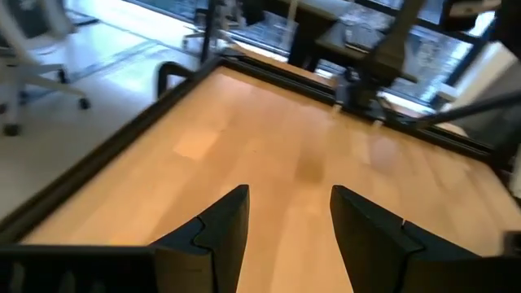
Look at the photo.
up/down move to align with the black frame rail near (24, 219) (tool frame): down 94 millimetres
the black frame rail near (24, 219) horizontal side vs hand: left
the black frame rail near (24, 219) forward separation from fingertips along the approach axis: 116 millimetres
